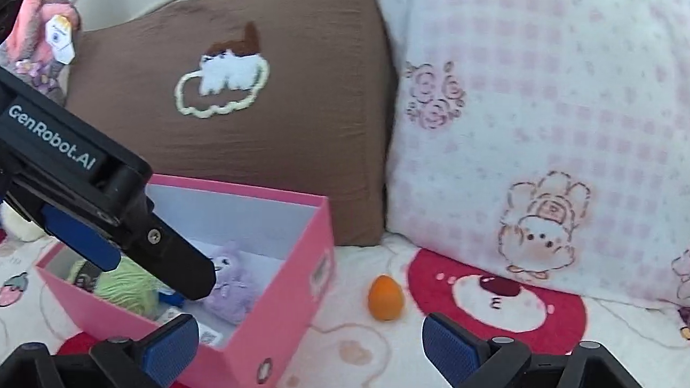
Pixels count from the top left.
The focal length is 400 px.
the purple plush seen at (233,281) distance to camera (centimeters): 44.0
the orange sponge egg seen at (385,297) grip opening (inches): 1.6
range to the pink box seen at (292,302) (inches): 14.5
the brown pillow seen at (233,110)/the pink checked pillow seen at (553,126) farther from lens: brown pillow
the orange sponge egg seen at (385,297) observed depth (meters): 0.406
